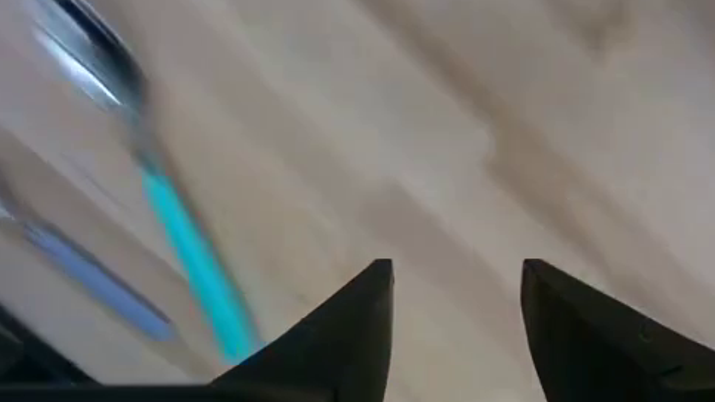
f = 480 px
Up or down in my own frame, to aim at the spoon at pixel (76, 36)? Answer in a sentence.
Going by the hand-eye camera, the hand must shift toward the spoon at pixel (76, 36) up.
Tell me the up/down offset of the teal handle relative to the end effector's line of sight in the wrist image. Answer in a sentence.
According to the wrist camera, the teal handle sits relative to the claw's center line at 71 mm down.
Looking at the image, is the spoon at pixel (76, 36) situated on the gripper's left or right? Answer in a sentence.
To line up with the spoon at pixel (76, 36), the gripper must shift left.
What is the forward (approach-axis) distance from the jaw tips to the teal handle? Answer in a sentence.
Projected onto the approach axis, the distance from the fingertips to the teal handle comes to 117 mm.
